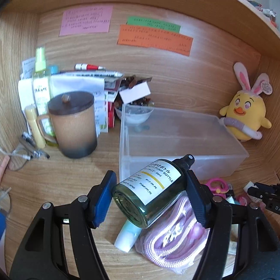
<question>How far back from the lens is the lidded mug near (74, 125)?
A) 7.9 in B) 5.1 in</question>
<answer>A</answer>
<question>Find the distance between pixel (137, 147) and the camera.
A) 16.6 in B) 11.8 in</question>
<answer>B</answer>
<question>Work out how far the yellow plush chick near (245, 114) is from the camera's viewpoint.
A) 12.4 in B) 26.3 in</question>
<answer>A</answer>
<question>Which of these two is further from the camera: the small bowl near (133, 116), pixel (91, 152)?
A) the small bowl near (133, 116) B) pixel (91, 152)</question>
<answer>A</answer>
